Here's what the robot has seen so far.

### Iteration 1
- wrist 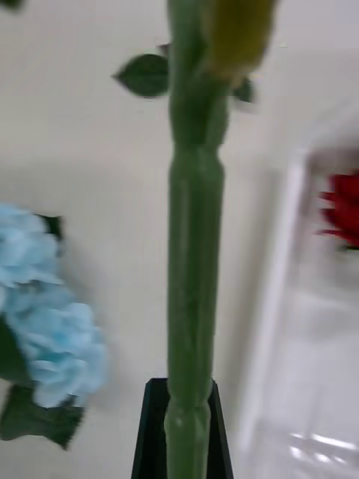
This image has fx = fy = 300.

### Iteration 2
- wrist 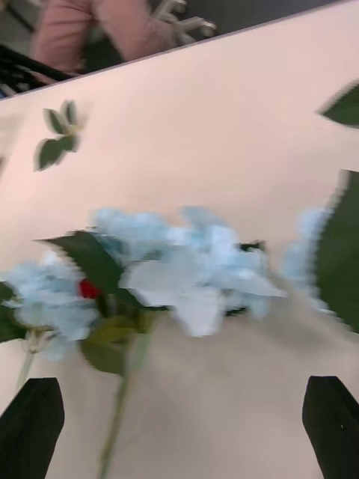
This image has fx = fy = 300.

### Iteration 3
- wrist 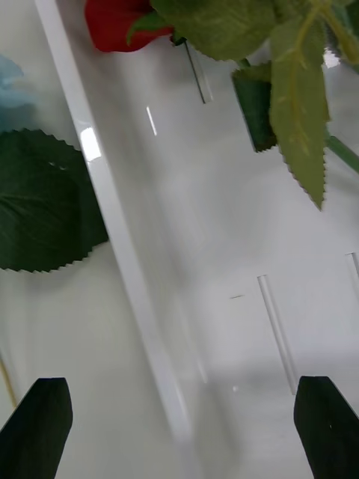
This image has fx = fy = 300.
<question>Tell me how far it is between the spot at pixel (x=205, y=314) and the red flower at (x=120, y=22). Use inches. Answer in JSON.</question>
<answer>{"value_in": 6.6}</answer>
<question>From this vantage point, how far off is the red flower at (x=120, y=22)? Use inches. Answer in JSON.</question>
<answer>{"value_in": 5.4}</answer>
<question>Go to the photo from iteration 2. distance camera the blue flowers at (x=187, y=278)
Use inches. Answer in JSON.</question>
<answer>{"value_in": 7.6}</answer>
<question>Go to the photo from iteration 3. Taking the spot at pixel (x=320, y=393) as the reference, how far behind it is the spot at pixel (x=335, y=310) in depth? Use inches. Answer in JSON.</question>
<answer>{"value_in": 3.1}</answer>
